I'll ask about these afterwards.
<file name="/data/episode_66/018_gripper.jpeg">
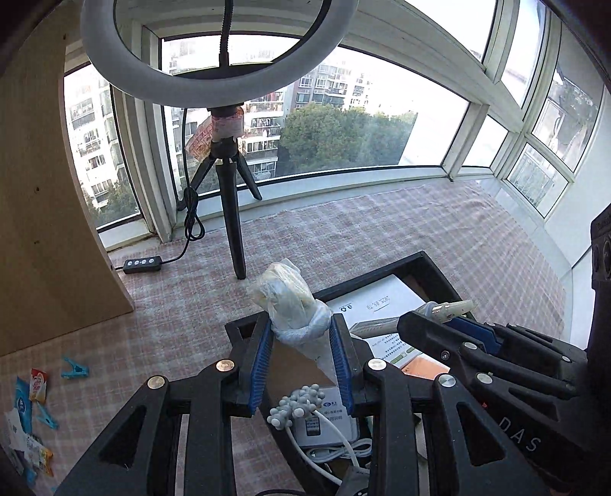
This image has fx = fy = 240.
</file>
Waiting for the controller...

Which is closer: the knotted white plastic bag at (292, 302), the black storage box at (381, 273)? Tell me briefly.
The knotted white plastic bag is nearer the lens.
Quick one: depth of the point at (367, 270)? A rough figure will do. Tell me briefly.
37 cm, roughly.
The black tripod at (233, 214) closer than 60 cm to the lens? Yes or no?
yes
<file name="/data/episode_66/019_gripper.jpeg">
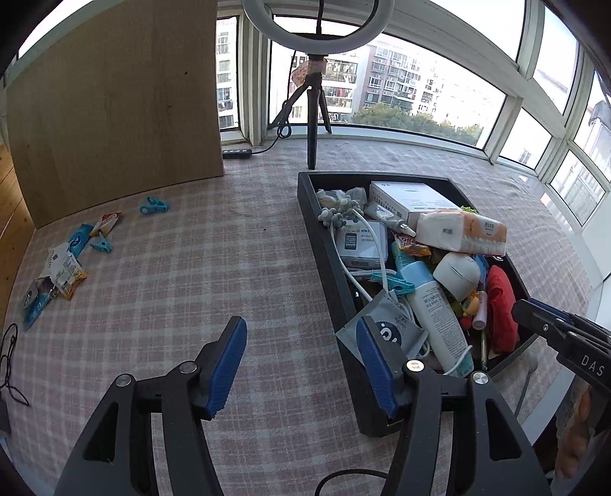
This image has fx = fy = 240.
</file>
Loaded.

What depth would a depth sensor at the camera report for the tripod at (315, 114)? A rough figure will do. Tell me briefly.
Maybe 37 cm.
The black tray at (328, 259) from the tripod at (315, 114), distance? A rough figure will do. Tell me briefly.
That's roughly 29 cm.
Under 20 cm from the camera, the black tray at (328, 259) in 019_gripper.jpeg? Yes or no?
no
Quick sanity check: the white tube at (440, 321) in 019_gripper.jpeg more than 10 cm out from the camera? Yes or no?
yes
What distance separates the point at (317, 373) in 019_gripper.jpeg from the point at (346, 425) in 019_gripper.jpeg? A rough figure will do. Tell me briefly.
It's about 7 cm.
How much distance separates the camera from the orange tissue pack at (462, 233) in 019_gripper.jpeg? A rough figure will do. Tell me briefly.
I'd estimate 20 cm.
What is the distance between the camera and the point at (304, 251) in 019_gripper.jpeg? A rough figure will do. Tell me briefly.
I'd say 31 cm.
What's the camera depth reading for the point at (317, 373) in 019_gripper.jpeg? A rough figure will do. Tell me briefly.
The camera is 22 cm from the point at (317, 373) in 019_gripper.jpeg.
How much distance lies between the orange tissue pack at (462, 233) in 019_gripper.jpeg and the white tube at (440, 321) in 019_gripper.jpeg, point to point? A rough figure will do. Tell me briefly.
Looks like 9 cm.
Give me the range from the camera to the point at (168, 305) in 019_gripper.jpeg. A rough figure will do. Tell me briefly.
The point at (168, 305) in 019_gripper.jpeg sits about 25 cm away.
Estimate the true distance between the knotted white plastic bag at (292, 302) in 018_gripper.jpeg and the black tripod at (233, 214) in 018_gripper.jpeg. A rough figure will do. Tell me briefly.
~20 cm
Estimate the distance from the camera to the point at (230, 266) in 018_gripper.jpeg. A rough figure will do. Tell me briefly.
Maybe 34 cm.
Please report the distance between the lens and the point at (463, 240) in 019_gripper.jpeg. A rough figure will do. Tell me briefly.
Looks like 20 cm.
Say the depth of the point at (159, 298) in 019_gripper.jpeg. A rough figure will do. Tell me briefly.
Roughly 25 cm.
